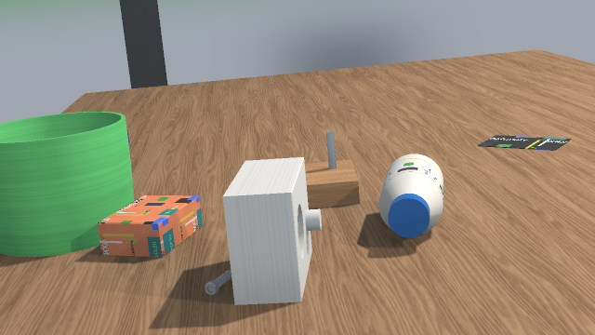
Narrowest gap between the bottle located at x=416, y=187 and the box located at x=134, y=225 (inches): 6.1
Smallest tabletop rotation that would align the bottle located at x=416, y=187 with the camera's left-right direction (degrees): 80
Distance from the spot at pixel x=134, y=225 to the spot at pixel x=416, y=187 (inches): 8.5
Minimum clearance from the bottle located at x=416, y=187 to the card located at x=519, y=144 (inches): 8.6
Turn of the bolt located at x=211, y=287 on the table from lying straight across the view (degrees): 68
